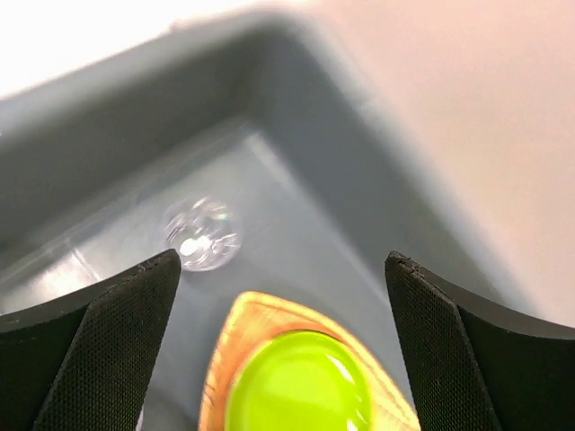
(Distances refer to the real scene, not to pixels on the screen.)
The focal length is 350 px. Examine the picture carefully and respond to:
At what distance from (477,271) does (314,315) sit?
0.17 metres

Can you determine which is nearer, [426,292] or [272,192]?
[426,292]

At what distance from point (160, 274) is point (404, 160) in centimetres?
22.7

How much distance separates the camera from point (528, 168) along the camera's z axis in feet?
1.39

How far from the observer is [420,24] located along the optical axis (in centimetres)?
43.1

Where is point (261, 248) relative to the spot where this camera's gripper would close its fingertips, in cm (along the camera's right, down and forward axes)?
(-3.2, 2.0, 24.3)

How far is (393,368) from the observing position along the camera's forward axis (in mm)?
411

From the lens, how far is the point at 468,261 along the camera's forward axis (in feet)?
1.02

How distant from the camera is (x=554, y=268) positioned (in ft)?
1.39

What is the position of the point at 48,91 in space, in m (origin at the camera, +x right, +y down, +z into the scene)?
(-0.148, -0.073, 0.208)

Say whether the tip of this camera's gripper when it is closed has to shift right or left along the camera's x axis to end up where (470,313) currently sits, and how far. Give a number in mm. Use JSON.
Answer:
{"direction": "right", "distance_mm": 46}

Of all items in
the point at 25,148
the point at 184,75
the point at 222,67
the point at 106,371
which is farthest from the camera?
the point at 222,67

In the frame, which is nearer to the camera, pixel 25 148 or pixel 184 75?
pixel 25 148

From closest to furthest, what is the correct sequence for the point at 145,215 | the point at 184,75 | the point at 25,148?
the point at 25,148
the point at 184,75
the point at 145,215

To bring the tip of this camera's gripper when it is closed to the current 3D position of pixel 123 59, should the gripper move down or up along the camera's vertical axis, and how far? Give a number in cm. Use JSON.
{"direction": "up", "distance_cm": 12.2}

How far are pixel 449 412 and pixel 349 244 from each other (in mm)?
339

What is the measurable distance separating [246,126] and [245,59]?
104 millimetres

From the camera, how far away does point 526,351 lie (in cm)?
5.8

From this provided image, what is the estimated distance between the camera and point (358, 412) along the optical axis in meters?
0.35

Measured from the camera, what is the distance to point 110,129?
268 millimetres

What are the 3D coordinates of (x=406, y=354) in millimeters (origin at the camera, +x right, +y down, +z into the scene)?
(38, 49, 121)

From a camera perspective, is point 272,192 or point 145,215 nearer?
point 145,215

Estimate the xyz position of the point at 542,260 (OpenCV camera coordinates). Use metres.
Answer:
(0.301, 0.058, 0.425)

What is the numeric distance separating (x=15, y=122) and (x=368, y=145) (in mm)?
251

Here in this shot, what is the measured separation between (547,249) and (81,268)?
0.51m

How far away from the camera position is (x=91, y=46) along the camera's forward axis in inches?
15.03

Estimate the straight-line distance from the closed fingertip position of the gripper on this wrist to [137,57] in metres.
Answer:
0.18
